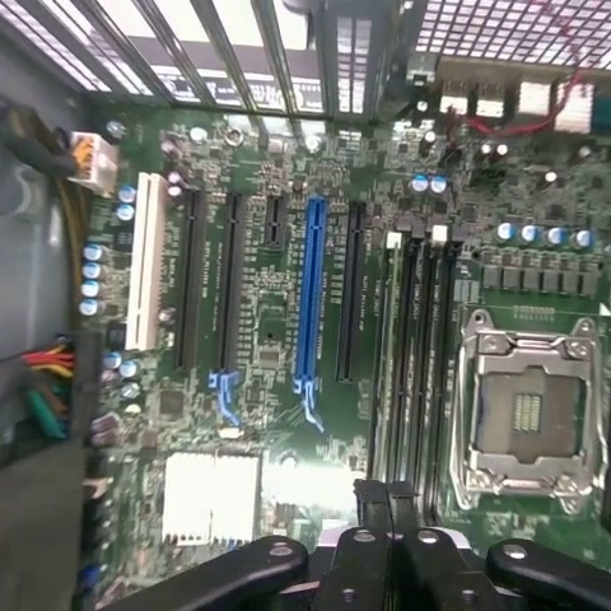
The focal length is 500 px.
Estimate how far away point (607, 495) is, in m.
0.260
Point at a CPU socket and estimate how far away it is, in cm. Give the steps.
Pixel: (527, 406)
Opposite edges: (526, 494), (534, 333)
Apparent size = sqrt((534 - 526)^2 + (494 - 333)^2) = 161 px
Real size ≈ 8.4 cm
Depth = focal length * real size / apparent size = 500 * 8.4 / 161 = 26.1 cm
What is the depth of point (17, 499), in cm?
18.4
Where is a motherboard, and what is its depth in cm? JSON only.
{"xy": [447, 308], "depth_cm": 25.7}
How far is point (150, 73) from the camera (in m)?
0.221
